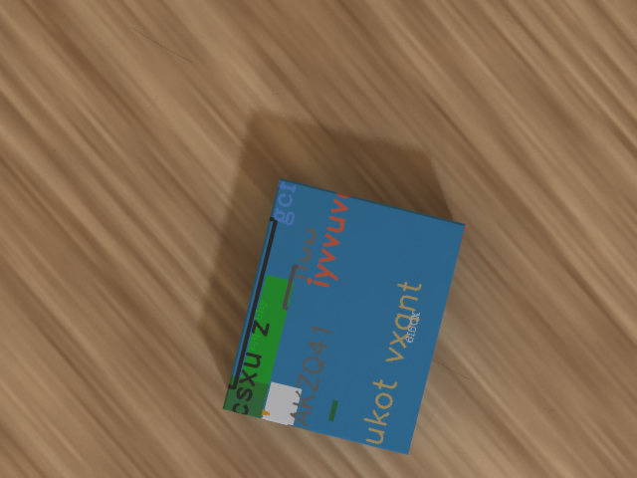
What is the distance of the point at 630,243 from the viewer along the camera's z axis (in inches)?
13.21

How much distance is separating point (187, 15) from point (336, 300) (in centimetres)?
12.6

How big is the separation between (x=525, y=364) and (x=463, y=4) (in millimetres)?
143

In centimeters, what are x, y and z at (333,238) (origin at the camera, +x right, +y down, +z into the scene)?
(0.6, 0.0, 30.9)

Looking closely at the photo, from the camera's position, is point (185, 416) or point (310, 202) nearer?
point (310, 202)

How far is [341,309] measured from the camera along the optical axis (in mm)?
310

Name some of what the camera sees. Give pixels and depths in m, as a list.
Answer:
- box [343,316]: 0.310 m

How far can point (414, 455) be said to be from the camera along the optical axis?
33.6cm

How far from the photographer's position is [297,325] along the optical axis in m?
0.310

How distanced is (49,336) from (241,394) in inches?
3.31

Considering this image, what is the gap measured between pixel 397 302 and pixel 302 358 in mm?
40

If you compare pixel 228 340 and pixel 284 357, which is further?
pixel 228 340

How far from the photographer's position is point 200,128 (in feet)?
1.099

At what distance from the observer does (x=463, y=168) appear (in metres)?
0.335

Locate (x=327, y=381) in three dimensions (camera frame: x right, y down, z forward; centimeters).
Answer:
(0.3, 5.2, 31.0)

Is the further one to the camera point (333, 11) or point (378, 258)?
point (333, 11)

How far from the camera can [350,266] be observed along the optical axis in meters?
0.309

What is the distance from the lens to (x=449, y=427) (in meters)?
0.336
